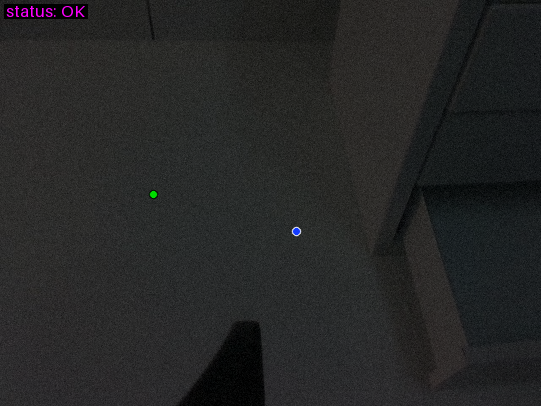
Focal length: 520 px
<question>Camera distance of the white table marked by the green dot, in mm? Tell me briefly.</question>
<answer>Depth: 500 mm.</answer>
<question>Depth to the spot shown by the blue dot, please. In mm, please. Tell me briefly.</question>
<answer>I'd say 483 mm.</answer>
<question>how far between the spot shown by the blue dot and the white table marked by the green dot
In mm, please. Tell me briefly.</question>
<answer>Approximately 142 mm.</answer>
